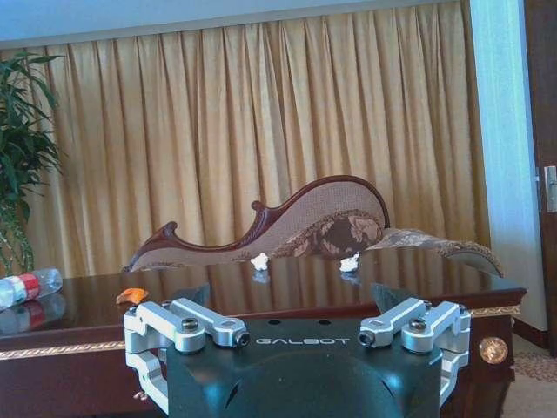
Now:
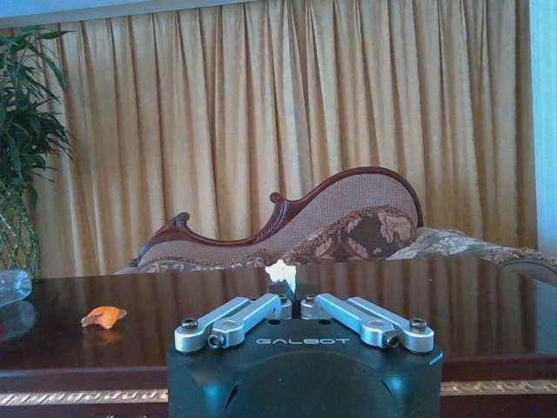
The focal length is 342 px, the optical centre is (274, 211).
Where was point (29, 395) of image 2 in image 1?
[89, 345]
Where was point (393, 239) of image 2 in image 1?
[362, 239]
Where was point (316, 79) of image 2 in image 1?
[291, 96]
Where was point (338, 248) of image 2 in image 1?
[315, 249]
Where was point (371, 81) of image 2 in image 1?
[340, 97]
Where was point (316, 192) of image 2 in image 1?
[293, 199]
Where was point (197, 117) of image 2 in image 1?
[181, 133]
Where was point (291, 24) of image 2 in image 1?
[267, 46]
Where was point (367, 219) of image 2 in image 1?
[339, 222]
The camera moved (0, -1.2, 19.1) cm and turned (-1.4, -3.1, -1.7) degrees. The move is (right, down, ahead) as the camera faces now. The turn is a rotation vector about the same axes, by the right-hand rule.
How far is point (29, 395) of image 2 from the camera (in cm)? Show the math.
Same point in image 1: (89, 345)
Lens distortion: small
Without the rotation = (89, 345) rotated by (1.4, 3.1, 1.7) degrees = (110, 327)
Disparity in x = 110 - 29 = 81 px
Pixels from centre = 110 - 274 = -164 px
Depth = (focal length * move right - pixels from centre * move ahead) / disparity = (342 * 0 - (-164) * 19.1) / 81 = (0 - (-3132.4)) / 81 = 3132.4 / 81 = 38.7 cm
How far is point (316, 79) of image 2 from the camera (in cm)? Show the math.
Same point in image 1: (291, 96)
Lens distortion: small
Without the rotation = (291, 96) rotated by (1.4, 3.1, 1.7) degrees = (313, 87)
Disparity in y = 87 - 79 = 8 px, too small to triangulate
Depth by eye ~ 246.6 cm
